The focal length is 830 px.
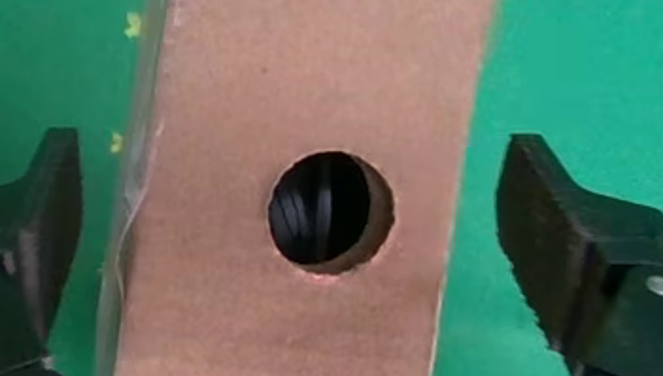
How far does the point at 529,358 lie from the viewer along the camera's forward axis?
1.287 ft

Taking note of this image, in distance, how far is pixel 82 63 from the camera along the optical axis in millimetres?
342

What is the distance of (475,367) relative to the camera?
388mm

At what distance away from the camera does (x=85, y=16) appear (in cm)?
34.0

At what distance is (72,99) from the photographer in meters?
0.34

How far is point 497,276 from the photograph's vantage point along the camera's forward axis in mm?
385

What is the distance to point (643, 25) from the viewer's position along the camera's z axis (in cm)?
38.4

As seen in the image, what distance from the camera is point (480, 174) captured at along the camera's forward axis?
37.9 centimetres

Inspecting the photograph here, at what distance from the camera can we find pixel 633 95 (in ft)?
1.27
